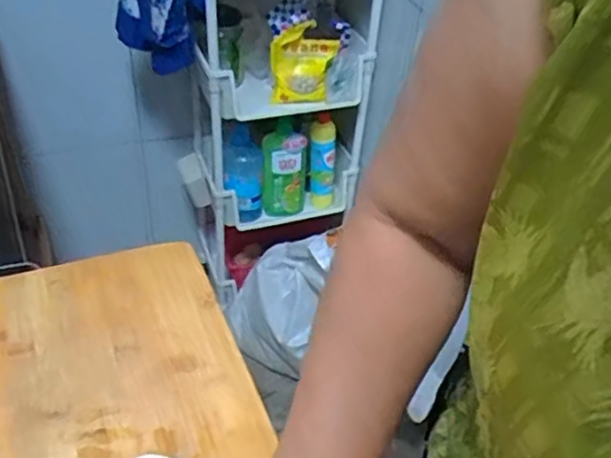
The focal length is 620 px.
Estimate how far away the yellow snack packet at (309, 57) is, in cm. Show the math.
Opposite edges: (304, 21), (303, 103)
Actual size: about 16.6 cm
Size in the image = sqrt((304 - 303)^2 + (103 - 21)^2) = 82 px
Depth = focal length * actual size / size in the image = 620 * 16.6 / 82 = 125.5 cm
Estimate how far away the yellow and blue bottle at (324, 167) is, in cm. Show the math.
Opposite edges: (322, 113), (320, 210)
Actual size: about 21.8 cm
Size in the image = sqrt((322 - 320)^2 + (210 - 113)^2) = 97 px
Depth = focal length * actual size / size in the image = 620 * 21.8 / 97 = 139.3 cm
